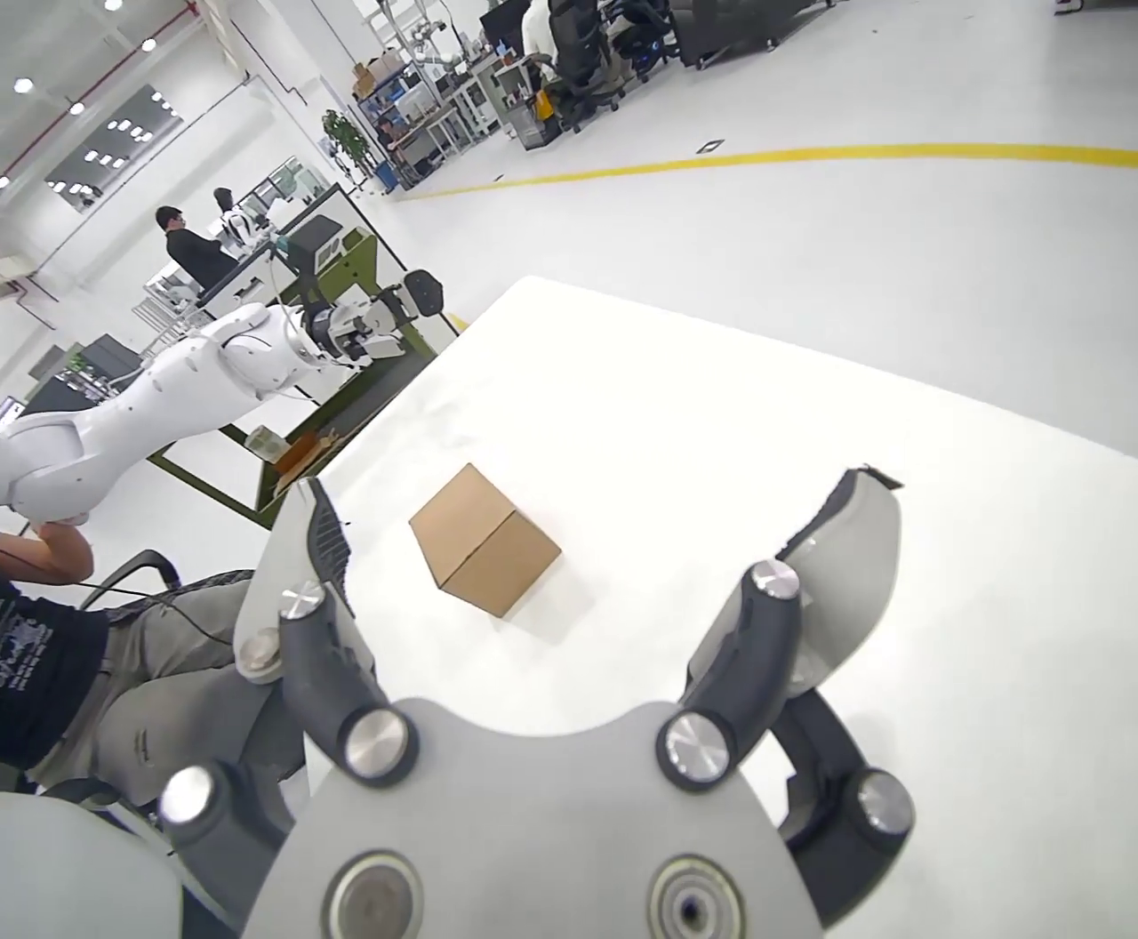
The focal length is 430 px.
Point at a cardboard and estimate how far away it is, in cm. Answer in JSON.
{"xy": [484, 552], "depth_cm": 33.2}
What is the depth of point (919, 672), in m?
0.206
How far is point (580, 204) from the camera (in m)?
2.465
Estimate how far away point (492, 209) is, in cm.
323.1
